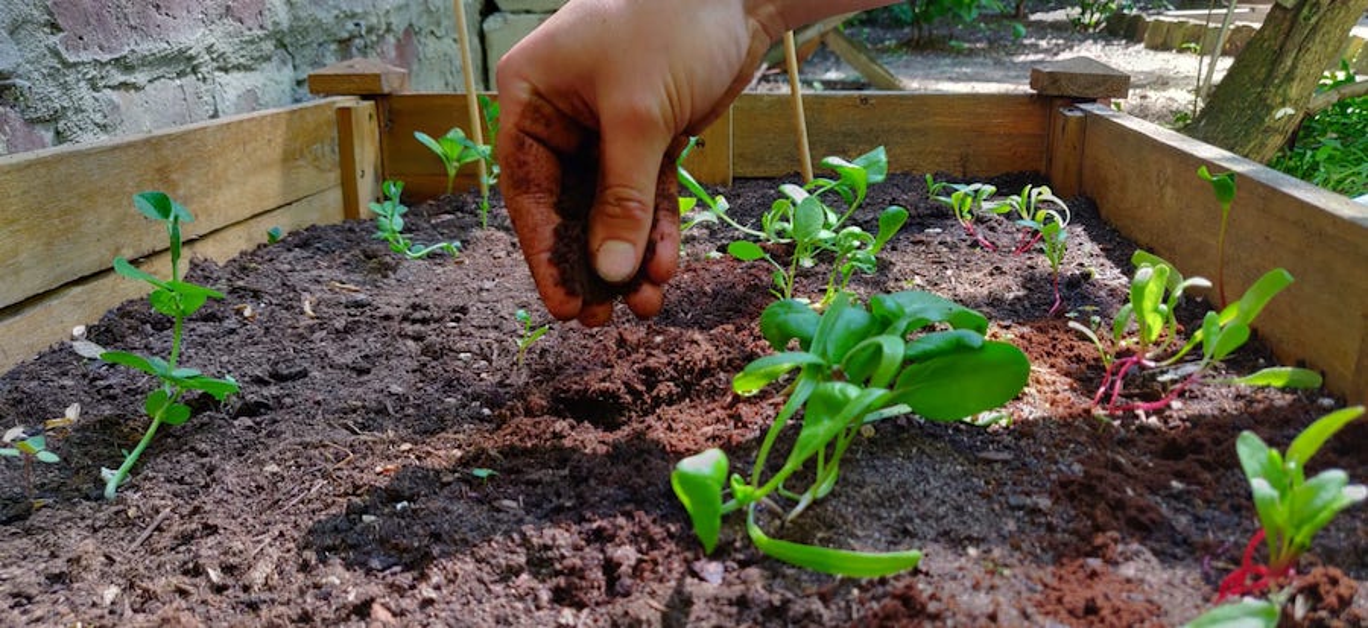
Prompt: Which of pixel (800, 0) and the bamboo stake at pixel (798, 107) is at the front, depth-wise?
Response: Pixel (800, 0), it seems.

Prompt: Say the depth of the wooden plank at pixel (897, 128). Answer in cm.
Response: About 157 centimetres from the camera.

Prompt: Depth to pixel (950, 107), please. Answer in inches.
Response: Roughly 61 inches.

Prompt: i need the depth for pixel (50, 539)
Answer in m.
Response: Somewhere near 0.83 metres.

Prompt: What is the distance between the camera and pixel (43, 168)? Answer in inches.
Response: The camera is 41 inches from pixel (43, 168).

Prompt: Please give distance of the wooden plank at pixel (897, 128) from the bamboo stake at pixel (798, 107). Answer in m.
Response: Looks like 0.21 metres.

